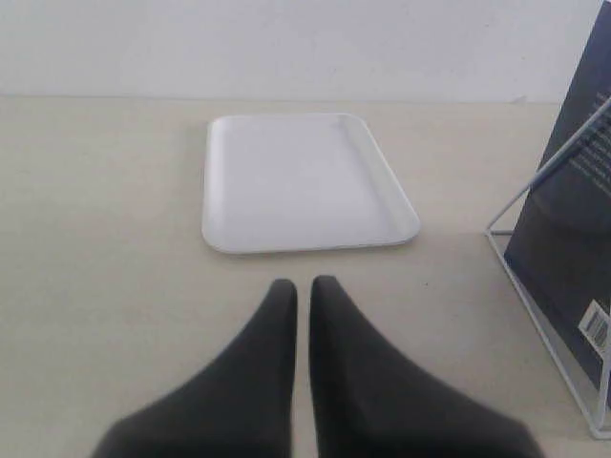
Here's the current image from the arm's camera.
<question>Tell me the distance between the surface at x=465, y=170 and the surface at x=458, y=65. Report lengths in centimeters. Tell me briefly.</question>
<answer>Approximately 20.0 cm.</answer>
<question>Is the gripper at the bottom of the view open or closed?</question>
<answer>The gripper appears to be closed or almost closed, as only a narrow gap separates its two dark fingers.</answer>
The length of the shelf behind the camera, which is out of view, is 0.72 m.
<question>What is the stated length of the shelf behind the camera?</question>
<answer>The stated length of the shelf is 0.72 m.</answer>
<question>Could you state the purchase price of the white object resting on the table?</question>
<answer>The price cannot be determined from the photo.</answer>
<question>distance from camera to the tray near x=301, y=181 (centimeters)? Tell me briefly.</question>
<answer>Roughly 49.5 cm.</answer>
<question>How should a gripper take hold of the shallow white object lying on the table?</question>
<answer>Grasp it gently by its raised rim.</answer>
